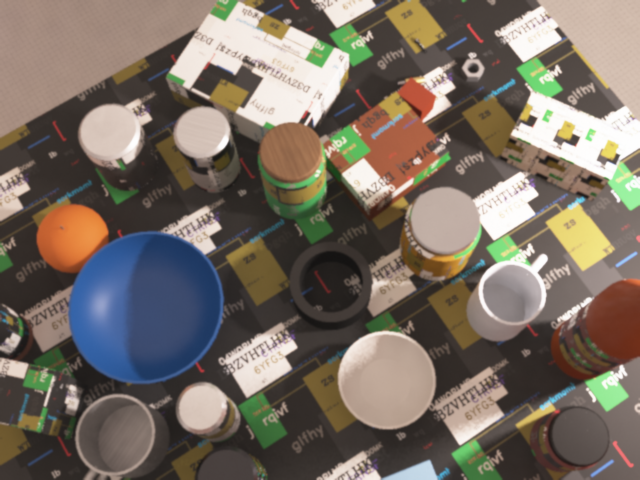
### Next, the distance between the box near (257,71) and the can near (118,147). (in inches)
8.1 in

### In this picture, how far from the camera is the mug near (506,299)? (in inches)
40.6 in

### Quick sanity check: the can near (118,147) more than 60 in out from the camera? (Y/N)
N

